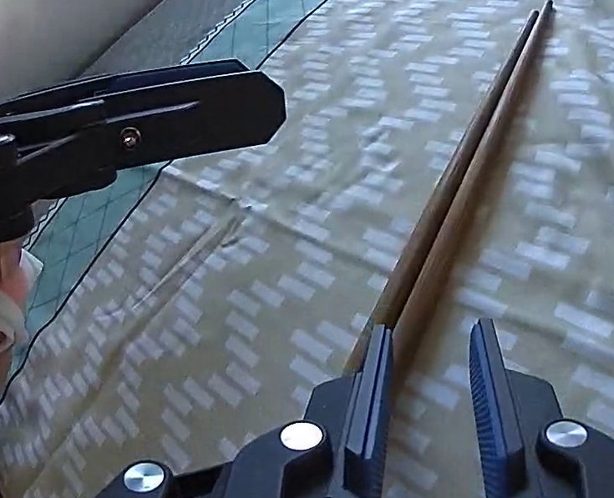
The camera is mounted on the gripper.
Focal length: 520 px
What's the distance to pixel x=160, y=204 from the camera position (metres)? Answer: 0.237
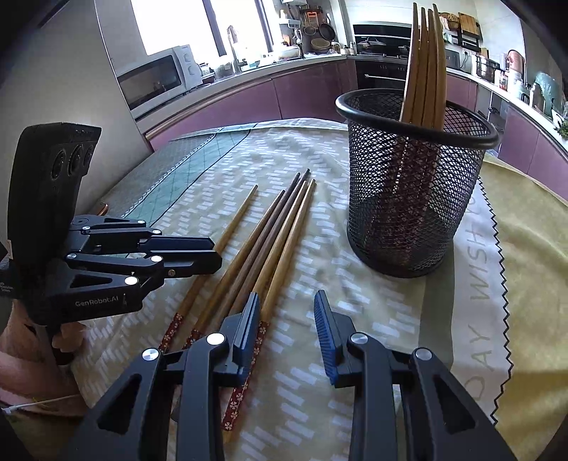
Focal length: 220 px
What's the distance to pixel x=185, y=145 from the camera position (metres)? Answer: 0.372
